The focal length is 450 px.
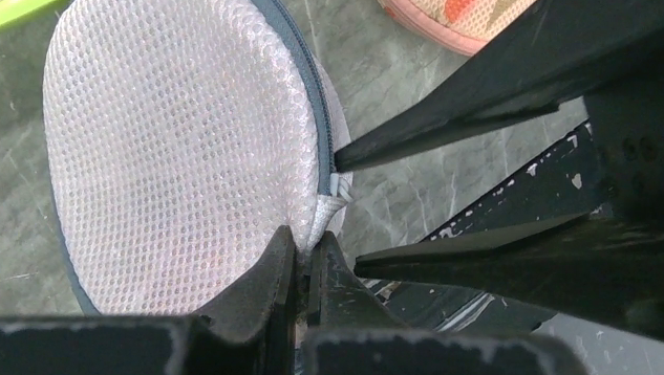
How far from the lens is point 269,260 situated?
11.1 centimetres

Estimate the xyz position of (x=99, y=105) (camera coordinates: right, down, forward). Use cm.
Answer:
(-9.4, -3.3, 18.0)

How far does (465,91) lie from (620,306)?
5.2cm

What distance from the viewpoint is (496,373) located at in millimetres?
32

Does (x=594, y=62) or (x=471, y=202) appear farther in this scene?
(x=471, y=202)

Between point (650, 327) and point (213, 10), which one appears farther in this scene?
point (213, 10)

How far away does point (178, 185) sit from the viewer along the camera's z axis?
17.3 cm

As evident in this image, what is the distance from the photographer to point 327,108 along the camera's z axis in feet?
0.421

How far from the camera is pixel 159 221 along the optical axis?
0.181 metres

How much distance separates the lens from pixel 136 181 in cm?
18.4

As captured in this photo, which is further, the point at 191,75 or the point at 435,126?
the point at 191,75

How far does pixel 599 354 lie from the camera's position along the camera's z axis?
36.8cm

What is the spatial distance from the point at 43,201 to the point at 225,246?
0.157 metres

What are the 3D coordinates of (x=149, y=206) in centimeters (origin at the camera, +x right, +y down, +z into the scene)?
(-7.4, 0.8, 18.3)

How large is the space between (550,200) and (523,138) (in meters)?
0.052

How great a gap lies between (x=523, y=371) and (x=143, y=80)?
16.6 centimetres

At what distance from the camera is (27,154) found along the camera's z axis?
25.2cm
